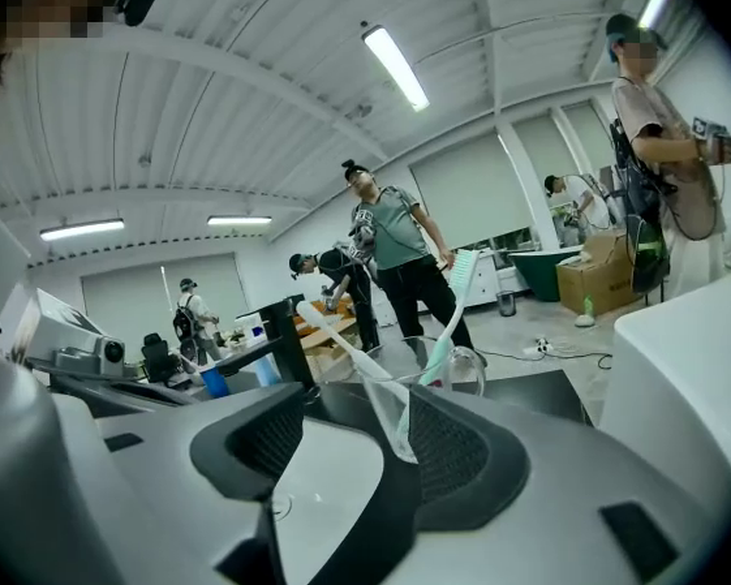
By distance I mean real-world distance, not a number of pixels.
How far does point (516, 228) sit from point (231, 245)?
19.241 feet

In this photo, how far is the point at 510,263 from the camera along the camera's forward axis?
2847mm

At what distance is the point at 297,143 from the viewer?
2147mm

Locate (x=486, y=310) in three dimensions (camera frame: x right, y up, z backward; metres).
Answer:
(1.717, -0.258, -2.581)

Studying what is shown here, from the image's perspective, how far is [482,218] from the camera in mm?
2842

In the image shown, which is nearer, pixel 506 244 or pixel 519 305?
pixel 519 305

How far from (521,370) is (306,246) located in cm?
432.0

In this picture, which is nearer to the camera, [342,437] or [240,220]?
[342,437]

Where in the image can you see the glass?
[442, 375]

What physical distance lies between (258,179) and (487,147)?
3.655m

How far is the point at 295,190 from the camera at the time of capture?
3.327 m

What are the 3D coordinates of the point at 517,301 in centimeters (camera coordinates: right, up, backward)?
(221.3, -13.5, -250.4)

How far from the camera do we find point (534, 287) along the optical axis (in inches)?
85.56

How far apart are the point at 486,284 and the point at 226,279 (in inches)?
204.33

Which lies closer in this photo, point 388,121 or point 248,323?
point 248,323

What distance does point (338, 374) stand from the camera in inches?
74.14

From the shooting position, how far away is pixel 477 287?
2.474 m

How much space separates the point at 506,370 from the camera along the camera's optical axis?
1255 millimetres
